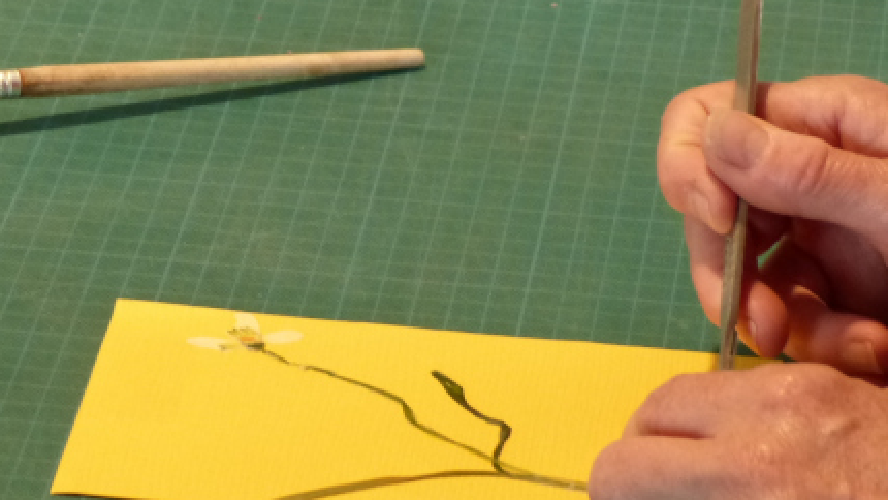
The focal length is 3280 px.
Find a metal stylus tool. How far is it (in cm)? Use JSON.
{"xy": [744, 213], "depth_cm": 81.7}
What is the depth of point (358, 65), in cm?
94.7
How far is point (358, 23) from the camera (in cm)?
97.5
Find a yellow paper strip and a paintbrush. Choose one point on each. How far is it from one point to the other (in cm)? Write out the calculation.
Yellow paper strip: pixel (358, 418), depth ≈ 81.6 cm
Paintbrush: pixel (124, 75), depth ≈ 92.4 cm
Offset across the image ≈ 10.8 cm
Depth offset = 92.4 − 81.6 = 10.8 cm
Distance = √(offset across the image² + depth offset²) = √(10.8² + 10.8²) = 15.3 cm
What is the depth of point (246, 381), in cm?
82.7
